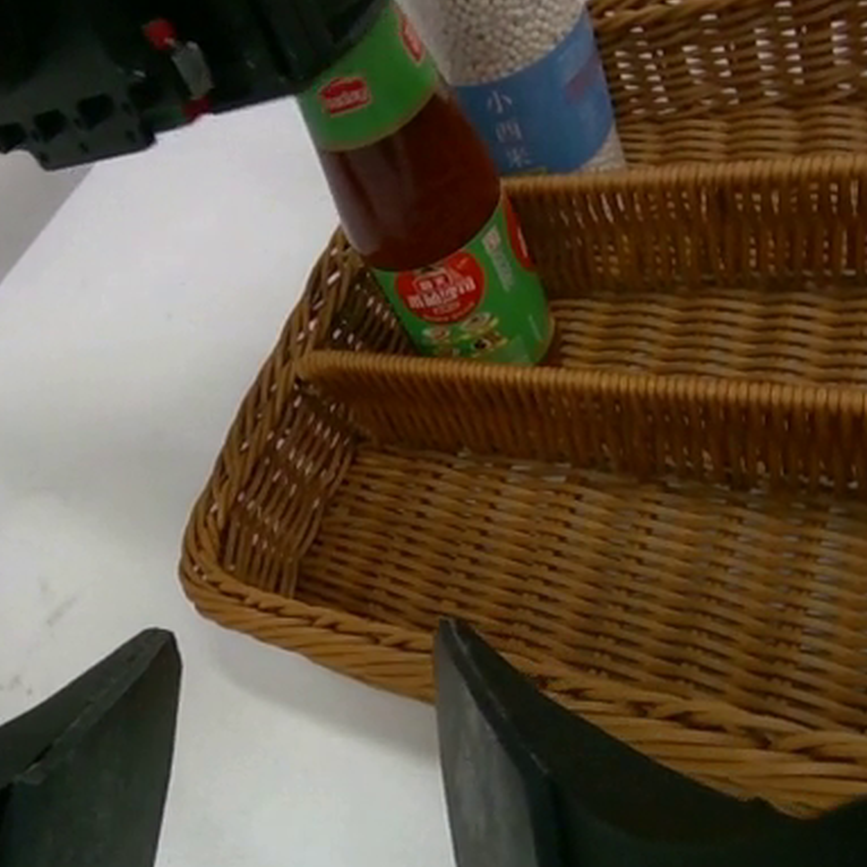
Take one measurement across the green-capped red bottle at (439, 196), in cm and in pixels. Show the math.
True span ≈ 5.0 cm
Endpoints: (350, 241), (494, 169)
Span in pixels = √((494 - 350)² + (241 - 169)²) = 161 px
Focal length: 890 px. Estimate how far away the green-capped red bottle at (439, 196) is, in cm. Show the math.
Distance = focal length × true span / span in pixels = 890 × 5.0 / 161 = 27.6 cm
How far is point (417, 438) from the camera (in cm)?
34.7
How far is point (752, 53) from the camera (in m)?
0.341
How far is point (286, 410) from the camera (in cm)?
33.9
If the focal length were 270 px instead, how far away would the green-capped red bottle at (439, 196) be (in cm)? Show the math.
Distance = focal length × true span / span in pixels = 270 × 5.0 / 161 = 8.4 cm
